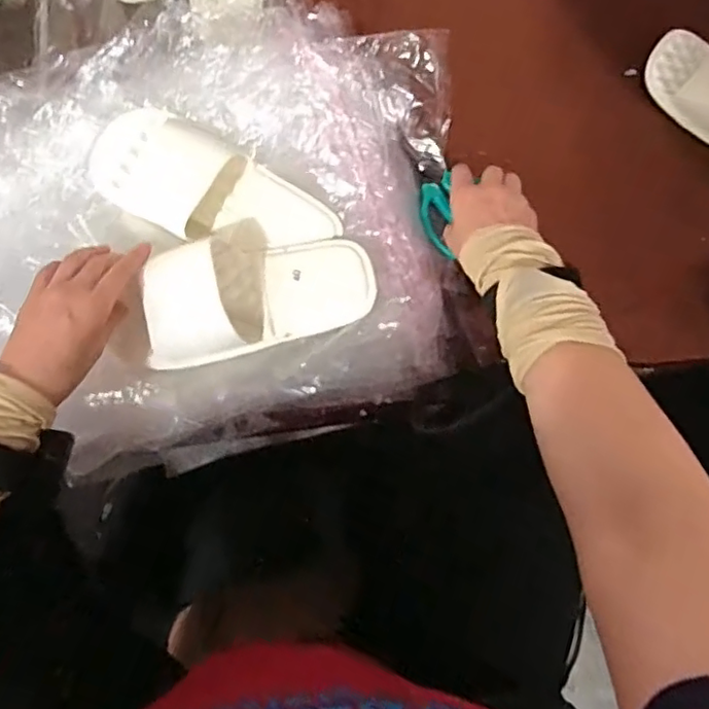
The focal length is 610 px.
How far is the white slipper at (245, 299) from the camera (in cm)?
52.4
